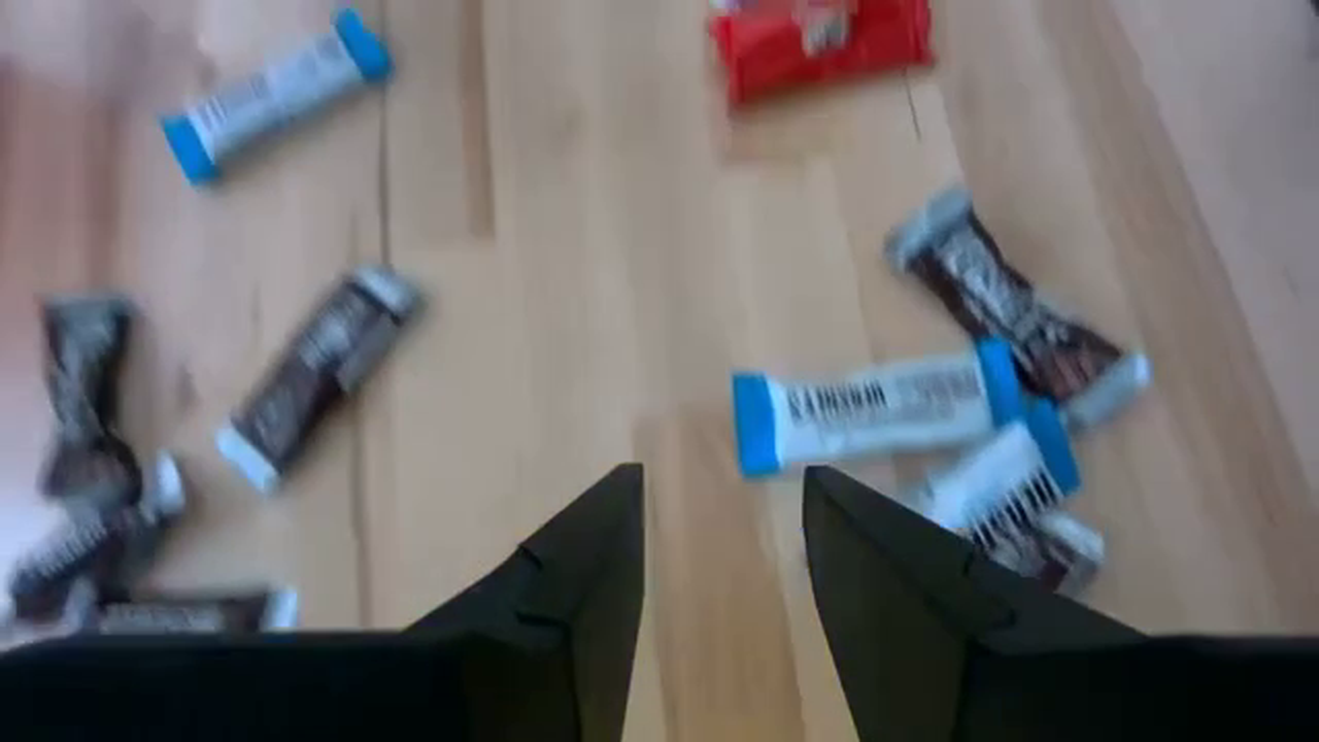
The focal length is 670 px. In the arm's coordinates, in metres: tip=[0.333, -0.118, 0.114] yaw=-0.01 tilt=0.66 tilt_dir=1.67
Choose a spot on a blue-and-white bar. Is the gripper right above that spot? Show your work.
Blue-and-white bar: pixel (876, 409)
Where the gripper would land: (727, 541)
Offset right in the picture: about 0.049 m
Offset up in the picture: about 0.039 m
Picture right, in the arm's axes = (cos(yaw), sin(yaw)) = (cos(-0.01), sin(-0.01)) = (1.000, -0.010)
Picture up, in the arm's axes = (-sin(yaw), cos(yaw)) = (0.010, 1.000)
Move = offset right * picture right + offset up * picture up = 0.049 * (1.000, -0.010) + 0.039 * (0.010, 1.000) = (0.049, 0.039) m
New position = tip + move = (0.333, -0.118) + (0.049, 0.039) = (0.382, -0.079) m
Distance to move = sqrt(0.049^2 + 0.039^2) = 0.063 m
Lined up (within 0.02 m)? 0.063 >= 0.02, so no
